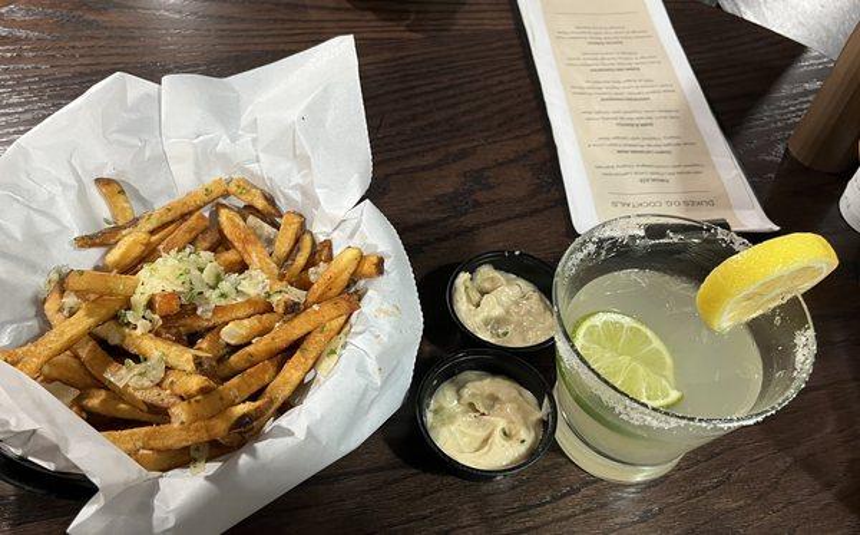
Work out how far the spot at (479, 184) is from the camera's viewpoint. Use a full sentence. Answer: Seen from the camera, the spot at (479, 184) lies at a depth of 25.5 inches.
For the spot at (529, 243) and the lemon wedge garnish near (763, 278), whose distance to the camera is larger? Use a full sentence. Answer: Checking the spot at (529, 243) against the lemon wedge garnish near (763, 278), the farther from the camera turns out to be the spot at (529, 243).
Calculate the distance from the black plastic sauce cup near (496, 369) to the cocktail glass near (628, 419). Use a full sentence. Answer: The distance of the black plastic sauce cup near (496, 369) from the cocktail glass near (628, 419) is about 2.8 inches.
